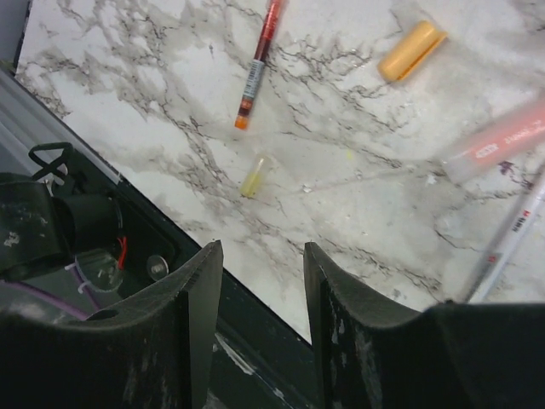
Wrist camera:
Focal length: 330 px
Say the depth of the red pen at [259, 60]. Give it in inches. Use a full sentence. The camera's distance to the red pen at [259, 60] comes out to 10.9 in.
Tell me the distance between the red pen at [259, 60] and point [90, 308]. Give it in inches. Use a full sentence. The distance of the red pen at [259, 60] from point [90, 308] is about 14.5 in.
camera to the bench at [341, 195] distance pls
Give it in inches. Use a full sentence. The photo places the bench at [341, 195] at a depth of 10.6 in.
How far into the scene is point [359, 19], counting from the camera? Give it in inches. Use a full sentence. From where the picture was taken, point [359, 19] is about 9.7 in away.
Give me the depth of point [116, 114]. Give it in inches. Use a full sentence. The camera's distance to point [116, 114] comes out to 14.3 in.
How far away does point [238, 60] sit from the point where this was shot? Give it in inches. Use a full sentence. The depth of point [238, 60] is 11.5 in.
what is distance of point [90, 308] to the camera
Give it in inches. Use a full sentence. From the lens, point [90, 308] is about 16.7 in away.
